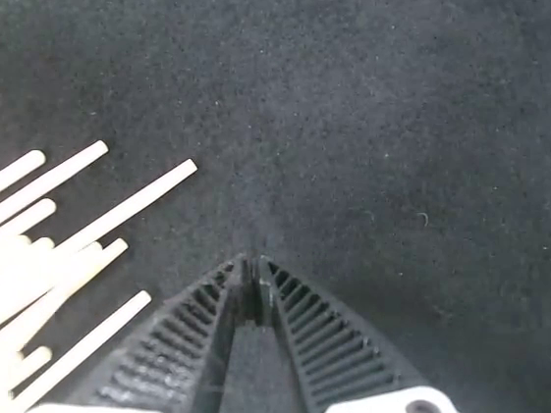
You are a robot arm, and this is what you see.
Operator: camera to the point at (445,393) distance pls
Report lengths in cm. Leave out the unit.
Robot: 14.0
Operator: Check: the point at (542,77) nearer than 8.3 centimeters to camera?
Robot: No
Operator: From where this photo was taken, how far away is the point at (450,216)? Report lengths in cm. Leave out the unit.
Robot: 14.8
